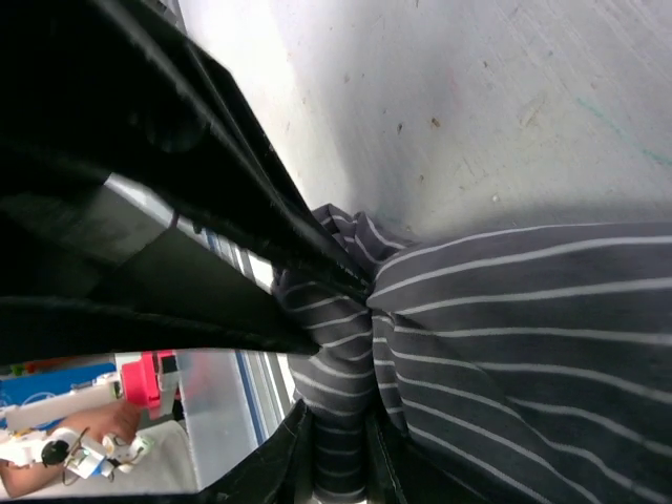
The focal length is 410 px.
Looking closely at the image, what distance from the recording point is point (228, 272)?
0.345ft

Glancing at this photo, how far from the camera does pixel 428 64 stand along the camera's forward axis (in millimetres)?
103

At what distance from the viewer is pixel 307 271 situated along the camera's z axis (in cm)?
9.8

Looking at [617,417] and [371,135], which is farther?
[371,135]

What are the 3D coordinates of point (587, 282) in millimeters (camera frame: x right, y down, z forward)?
(42, 4, 70)

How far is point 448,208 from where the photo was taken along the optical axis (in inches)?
4.24

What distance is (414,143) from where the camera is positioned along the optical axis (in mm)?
114

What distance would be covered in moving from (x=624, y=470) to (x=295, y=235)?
7.3cm

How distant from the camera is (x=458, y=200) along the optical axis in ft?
0.341

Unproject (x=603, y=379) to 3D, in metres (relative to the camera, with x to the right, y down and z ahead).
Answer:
(0.044, 0.021, 0.070)

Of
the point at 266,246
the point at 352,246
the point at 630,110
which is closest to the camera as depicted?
the point at 630,110

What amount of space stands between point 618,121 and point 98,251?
100 mm

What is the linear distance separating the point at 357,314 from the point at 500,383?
0.039 metres

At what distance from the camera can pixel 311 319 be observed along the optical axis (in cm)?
10.9

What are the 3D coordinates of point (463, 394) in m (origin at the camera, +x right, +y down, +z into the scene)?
(0.026, 0.029, 0.089)

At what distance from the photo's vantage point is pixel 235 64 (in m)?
0.229

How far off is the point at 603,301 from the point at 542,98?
40 mm

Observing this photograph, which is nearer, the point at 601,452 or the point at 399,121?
the point at 601,452

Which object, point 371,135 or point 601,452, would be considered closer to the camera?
point 601,452

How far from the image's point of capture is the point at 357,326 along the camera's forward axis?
0.108 m

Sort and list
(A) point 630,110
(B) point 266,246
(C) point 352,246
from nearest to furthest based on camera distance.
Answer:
(A) point 630,110
(B) point 266,246
(C) point 352,246

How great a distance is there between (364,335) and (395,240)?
0.088 ft

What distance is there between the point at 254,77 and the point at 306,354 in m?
0.158
